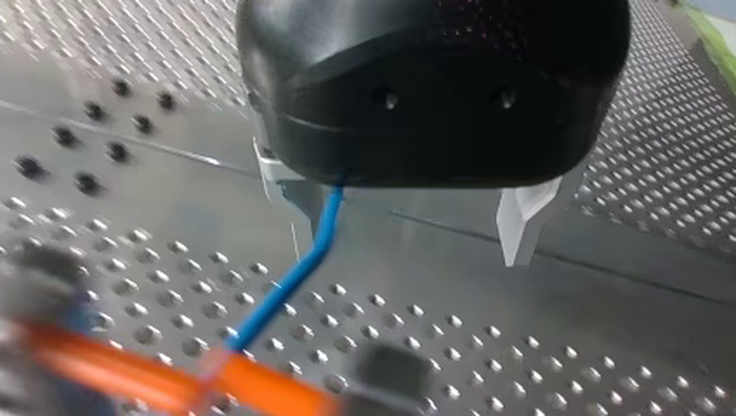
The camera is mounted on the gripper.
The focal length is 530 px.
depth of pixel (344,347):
23.6 centimetres
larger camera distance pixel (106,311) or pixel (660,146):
Pixel (660,146)
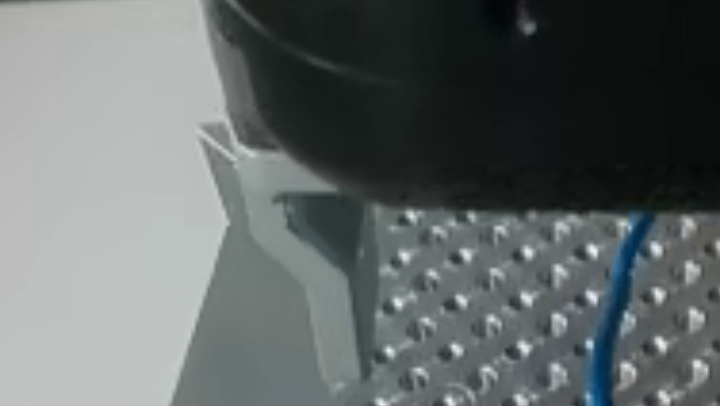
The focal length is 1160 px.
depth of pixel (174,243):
150.4 centimetres
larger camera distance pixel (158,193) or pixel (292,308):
Pixel (158,193)
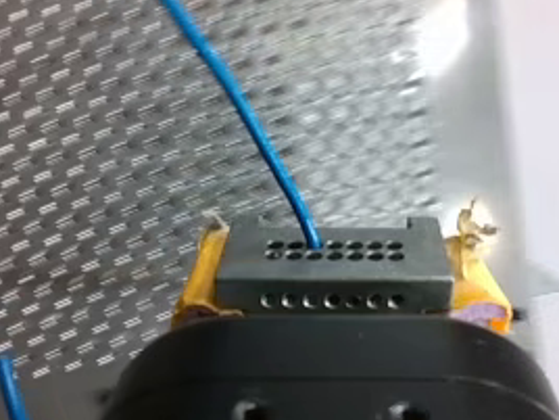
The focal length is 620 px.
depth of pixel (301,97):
40.9 centimetres
